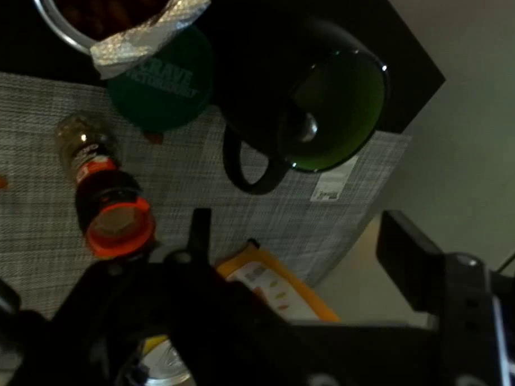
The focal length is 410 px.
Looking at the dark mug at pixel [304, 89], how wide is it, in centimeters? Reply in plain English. Edge to edge, the dark mug at pixel [304, 89] spans 11.4 cm.
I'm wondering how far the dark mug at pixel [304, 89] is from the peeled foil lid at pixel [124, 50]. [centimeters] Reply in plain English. Measured in 3D, the distance from the peeled foil lid at pixel [124, 50] to the dark mug at pixel [304, 89] is 10.6 cm.
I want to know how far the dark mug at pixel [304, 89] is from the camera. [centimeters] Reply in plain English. In camera coordinates, the dark mug at pixel [304, 89] has a depth of 24.5 cm.
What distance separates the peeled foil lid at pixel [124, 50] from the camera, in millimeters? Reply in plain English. Seen from the camera, the peeled foil lid at pixel [124, 50] lies at a depth of 228 mm.
